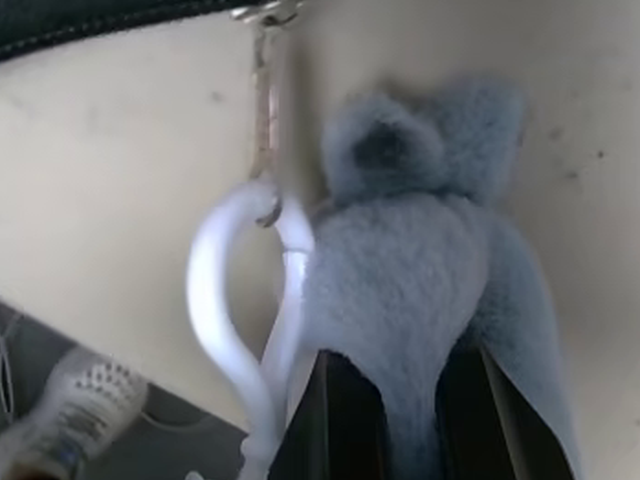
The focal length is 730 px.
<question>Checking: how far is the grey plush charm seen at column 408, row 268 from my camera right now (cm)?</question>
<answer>About 11.7 cm</answer>
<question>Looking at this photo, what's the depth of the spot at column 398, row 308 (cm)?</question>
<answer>About 11.4 cm</answer>
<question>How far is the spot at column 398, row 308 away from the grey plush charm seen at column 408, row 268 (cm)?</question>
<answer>About 0.7 cm</answer>
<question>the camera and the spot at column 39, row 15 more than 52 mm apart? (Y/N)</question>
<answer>Y</answer>
